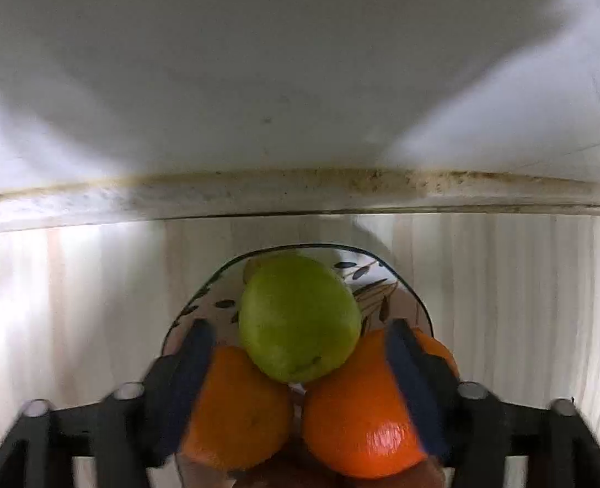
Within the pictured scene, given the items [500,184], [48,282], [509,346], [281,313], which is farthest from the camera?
[509,346]

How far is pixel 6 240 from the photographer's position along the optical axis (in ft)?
0.54

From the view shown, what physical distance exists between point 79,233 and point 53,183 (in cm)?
5.2

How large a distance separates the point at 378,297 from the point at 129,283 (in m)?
0.15

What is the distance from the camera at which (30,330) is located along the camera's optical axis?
0.542 ft

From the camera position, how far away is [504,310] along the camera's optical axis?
23.9cm

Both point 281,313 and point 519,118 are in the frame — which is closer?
point 519,118

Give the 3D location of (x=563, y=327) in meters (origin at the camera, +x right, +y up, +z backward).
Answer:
(0.267, -0.086, -0.258)

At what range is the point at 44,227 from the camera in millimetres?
171

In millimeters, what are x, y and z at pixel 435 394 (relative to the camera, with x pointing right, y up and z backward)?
(34, -38, -74)

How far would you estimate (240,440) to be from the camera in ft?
0.44

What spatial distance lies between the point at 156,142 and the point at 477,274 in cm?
23.3

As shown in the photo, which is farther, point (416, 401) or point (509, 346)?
point (509, 346)

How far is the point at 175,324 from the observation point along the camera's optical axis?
0.16 meters

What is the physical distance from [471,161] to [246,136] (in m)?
0.12

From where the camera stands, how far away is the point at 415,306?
0.19 metres

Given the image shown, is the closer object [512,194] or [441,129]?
[441,129]

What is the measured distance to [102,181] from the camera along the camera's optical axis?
14.1 cm

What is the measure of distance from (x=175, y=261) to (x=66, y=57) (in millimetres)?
152

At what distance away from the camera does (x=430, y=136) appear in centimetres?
12.1

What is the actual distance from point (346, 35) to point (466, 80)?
3.8 cm

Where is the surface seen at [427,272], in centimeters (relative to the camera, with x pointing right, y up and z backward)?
(8.8, -2.0, -22.3)

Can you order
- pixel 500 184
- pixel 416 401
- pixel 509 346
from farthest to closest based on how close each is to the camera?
pixel 509 346
pixel 500 184
pixel 416 401
